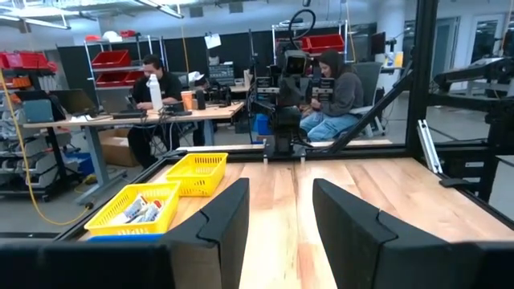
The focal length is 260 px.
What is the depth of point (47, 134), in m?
2.574
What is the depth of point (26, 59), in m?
2.378
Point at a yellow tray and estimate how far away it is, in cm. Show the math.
Pixel: (198, 180)
Opposite edges: (165, 174), (223, 174)
Apparent size = 223 − 165 = 58 px
Real size ≈ 13.5 cm
Distance from the camera = focal length × real size / apparent size = 260 × 13.5 / 58 = 60.5 cm
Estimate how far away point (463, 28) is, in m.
3.952
